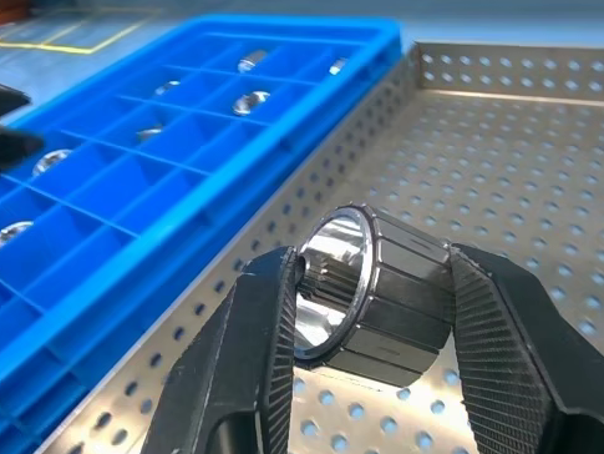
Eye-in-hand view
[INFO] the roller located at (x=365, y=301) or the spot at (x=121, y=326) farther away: The spot at (x=121, y=326).
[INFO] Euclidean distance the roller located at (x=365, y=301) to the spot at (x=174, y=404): 3.9 centimeters.
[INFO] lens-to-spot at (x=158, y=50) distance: 49.5 centimeters.
